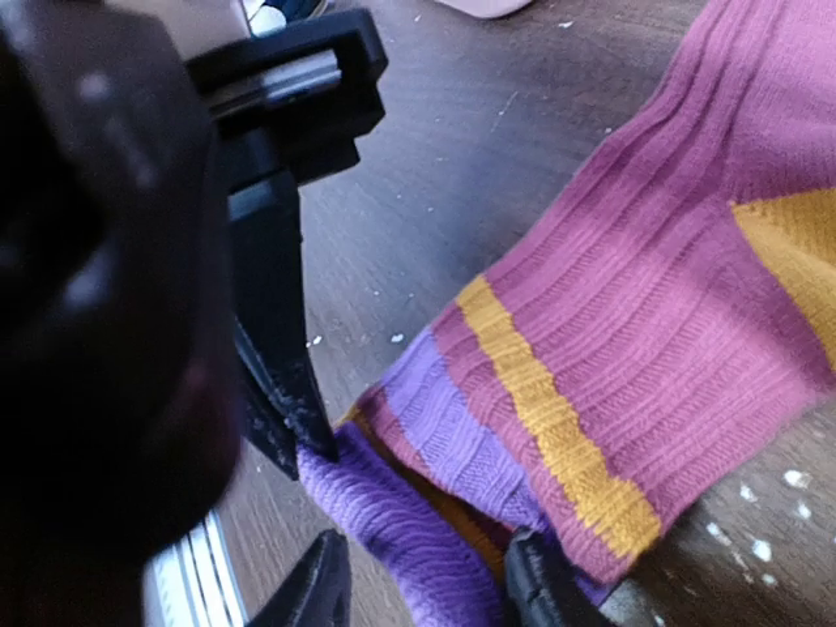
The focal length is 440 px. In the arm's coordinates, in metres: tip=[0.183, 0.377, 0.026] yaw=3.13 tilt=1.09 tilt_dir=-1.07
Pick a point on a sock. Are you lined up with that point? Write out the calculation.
Sock: pixel (634, 352)
Spot straight below the gripper: (431, 548)
Gap right in the image ≈ 0.050 m
Gap up in the image ≈ 0.038 m
Image right, in the arm's axes = (cos(yaw), sin(yaw)) = (cos(3.13), sin(3.13)) = (-1.000, 0.012)
Image up, in the arm's axes = (-sin(yaw), cos(yaw)) = (-0.012, -1.000)
Move = gap right × image right + gap up × image up = 0.050 × (-1.000, 0.012) + 0.038 × (-0.012, -1.000) = (-0.050, -0.037) m
New position = tip + move = (0.183, 0.377) + (-0.050, -0.037) = (0.133, 0.340) m
Length of the move = √((-0.050)² + (-0.037)²) = 0.062 m
Lined up (within 0.02 m)? 0.062 ≥ 0.02, so no
